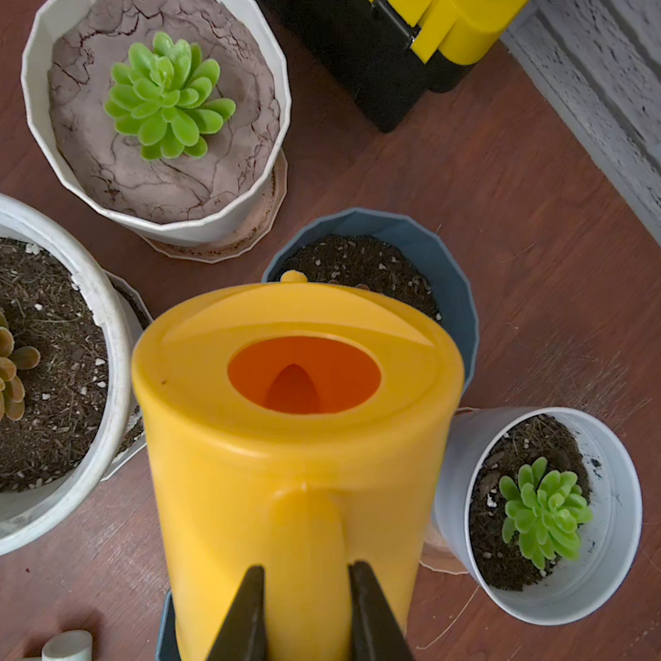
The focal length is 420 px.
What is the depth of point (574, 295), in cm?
40.9
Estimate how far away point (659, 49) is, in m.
0.348
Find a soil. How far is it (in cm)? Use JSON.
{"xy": [353, 261], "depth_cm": 28.1}
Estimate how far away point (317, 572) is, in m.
0.064
